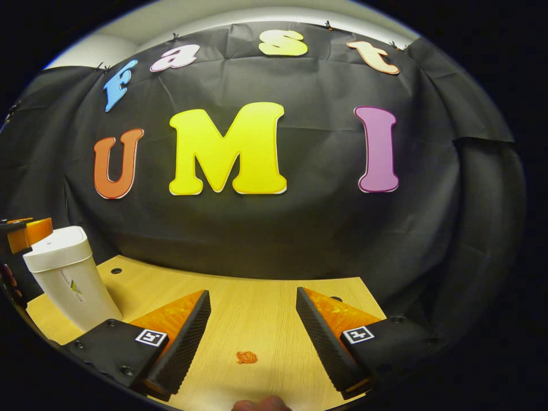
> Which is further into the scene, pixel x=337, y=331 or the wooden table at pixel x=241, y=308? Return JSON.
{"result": "wooden table at pixel x=241, y=308"}
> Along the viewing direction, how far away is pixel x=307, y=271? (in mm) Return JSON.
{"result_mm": 577}
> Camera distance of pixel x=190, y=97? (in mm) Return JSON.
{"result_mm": 458}
